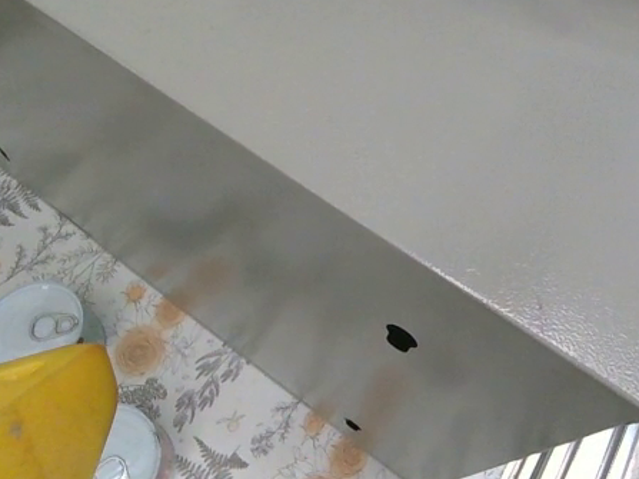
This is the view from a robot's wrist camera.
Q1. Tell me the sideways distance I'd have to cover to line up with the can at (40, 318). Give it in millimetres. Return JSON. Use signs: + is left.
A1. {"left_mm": 264}

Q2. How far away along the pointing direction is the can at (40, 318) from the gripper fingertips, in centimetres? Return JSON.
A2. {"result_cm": 25.9}

